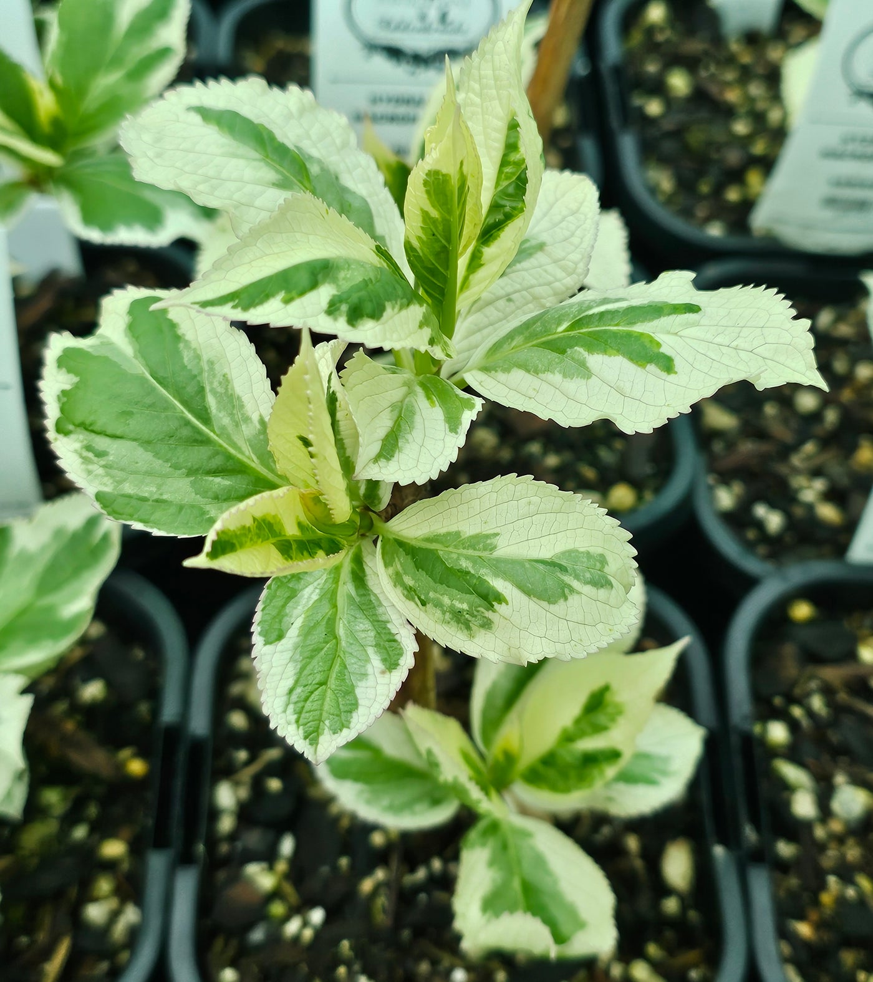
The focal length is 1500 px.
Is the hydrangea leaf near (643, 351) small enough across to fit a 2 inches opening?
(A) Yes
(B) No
(A)
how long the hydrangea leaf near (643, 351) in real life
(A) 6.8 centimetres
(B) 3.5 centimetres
(A)
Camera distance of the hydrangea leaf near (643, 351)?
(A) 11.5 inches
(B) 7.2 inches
(A)
